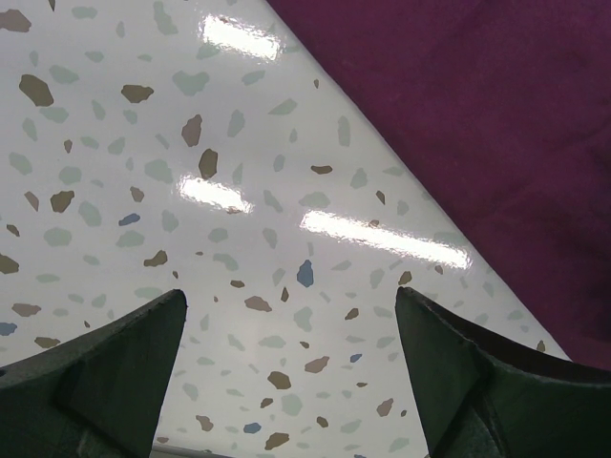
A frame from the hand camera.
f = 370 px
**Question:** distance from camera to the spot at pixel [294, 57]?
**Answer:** approx. 0.225 m

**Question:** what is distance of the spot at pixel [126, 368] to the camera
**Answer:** approx. 0.098 m

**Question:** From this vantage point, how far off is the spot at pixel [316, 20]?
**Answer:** approx. 0.217 m

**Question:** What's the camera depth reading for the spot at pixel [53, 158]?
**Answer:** approx. 0.242 m

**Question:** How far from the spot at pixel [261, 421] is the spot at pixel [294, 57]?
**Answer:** approx. 0.287 m

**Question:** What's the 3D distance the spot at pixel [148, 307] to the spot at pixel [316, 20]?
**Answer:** approx. 0.186 m

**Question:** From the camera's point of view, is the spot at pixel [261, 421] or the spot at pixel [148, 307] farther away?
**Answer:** the spot at pixel [261, 421]

